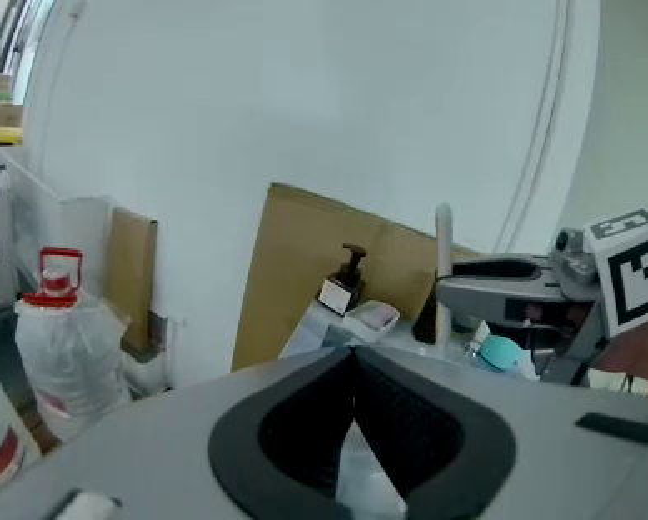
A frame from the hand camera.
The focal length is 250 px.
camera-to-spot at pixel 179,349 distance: 83 centimeters
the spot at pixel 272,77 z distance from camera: 51 centimeters
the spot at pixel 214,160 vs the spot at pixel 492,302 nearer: the spot at pixel 492,302
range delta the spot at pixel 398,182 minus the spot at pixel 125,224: -16 centimeters
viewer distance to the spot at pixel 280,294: 65 centimeters
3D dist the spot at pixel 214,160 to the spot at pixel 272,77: 26 centimeters
